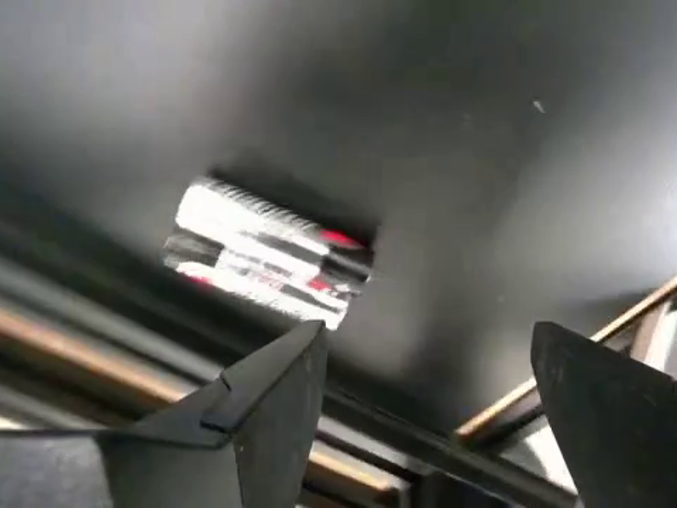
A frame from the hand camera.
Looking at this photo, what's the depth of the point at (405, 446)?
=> 0.173 m
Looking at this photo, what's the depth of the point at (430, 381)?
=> 0.171 m
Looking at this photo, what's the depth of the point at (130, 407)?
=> 0.166 m
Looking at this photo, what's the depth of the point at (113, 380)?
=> 0.160 m
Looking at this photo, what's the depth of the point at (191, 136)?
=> 0.122 m
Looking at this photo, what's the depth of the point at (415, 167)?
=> 0.122 m
